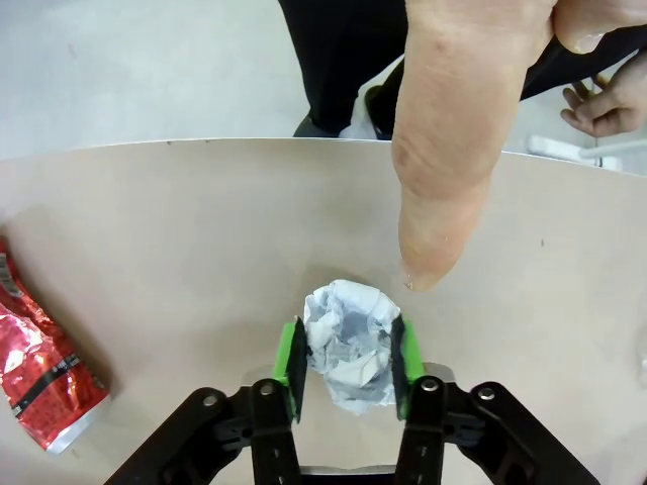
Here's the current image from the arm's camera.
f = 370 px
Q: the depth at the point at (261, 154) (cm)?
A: The depth is 16.1 centimeters.
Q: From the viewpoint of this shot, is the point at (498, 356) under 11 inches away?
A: Yes.
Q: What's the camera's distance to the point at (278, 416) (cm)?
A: About 9.2 centimeters from the camera.
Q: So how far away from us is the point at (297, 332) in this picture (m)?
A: 0.139 meters or so.
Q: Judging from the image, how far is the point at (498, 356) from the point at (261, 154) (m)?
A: Looks like 0.160 meters.
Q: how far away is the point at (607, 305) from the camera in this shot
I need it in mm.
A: It's about 181 millimeters away.
